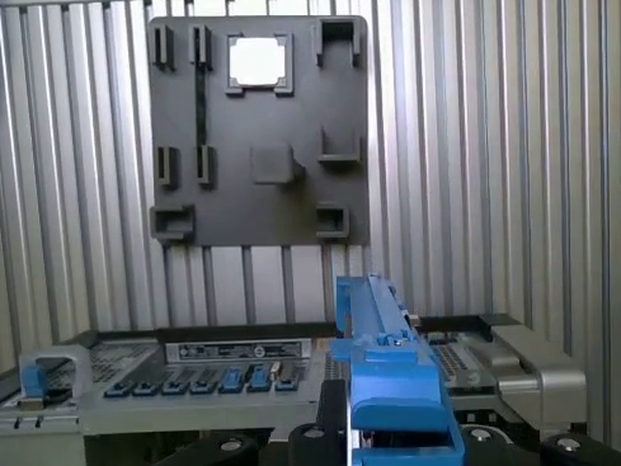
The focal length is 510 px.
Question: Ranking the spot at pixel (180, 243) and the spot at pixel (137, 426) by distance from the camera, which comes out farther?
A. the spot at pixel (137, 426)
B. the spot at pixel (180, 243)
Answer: B.

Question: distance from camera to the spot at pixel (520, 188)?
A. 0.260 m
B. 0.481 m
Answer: B.

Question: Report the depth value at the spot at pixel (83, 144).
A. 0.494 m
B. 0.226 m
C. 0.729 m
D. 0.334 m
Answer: A.

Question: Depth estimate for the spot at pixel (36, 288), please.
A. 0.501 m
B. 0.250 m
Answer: A.

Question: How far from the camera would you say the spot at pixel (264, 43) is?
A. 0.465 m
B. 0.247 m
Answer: A.

